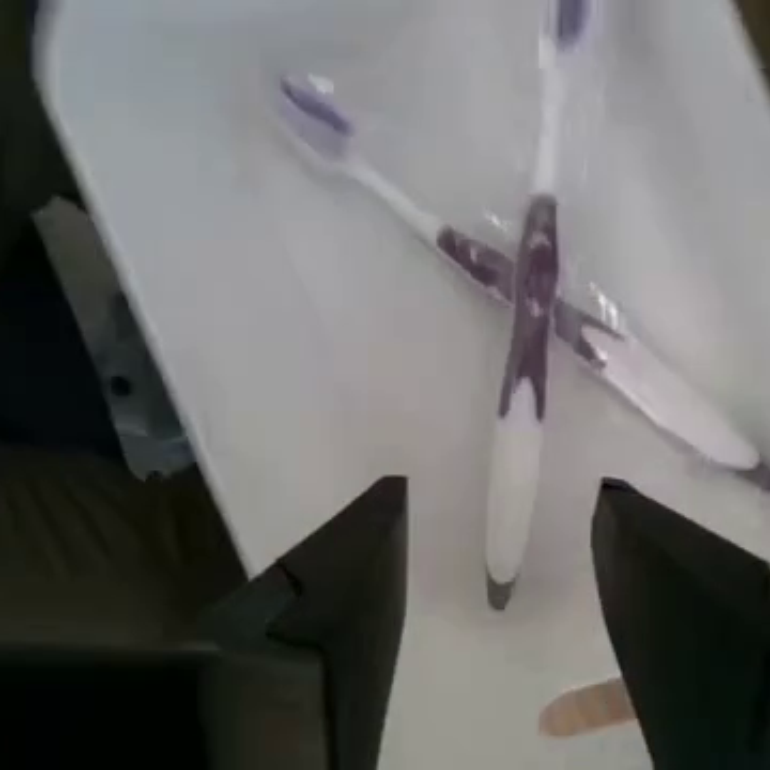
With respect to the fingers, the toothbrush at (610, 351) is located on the right.
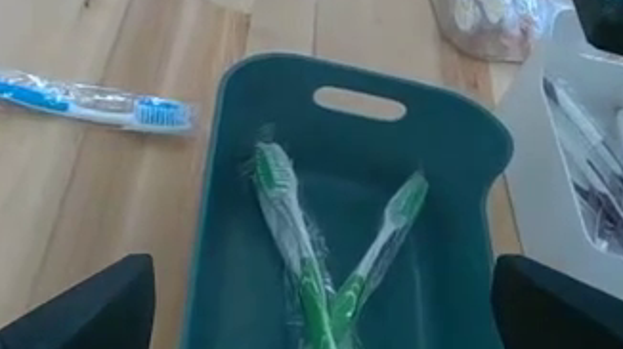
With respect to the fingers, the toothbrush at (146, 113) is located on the left.
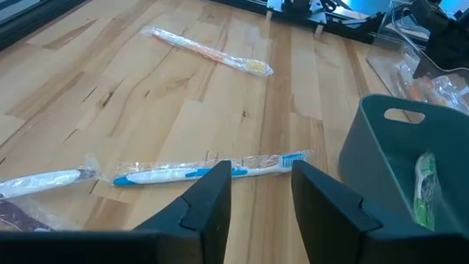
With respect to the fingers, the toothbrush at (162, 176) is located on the left.
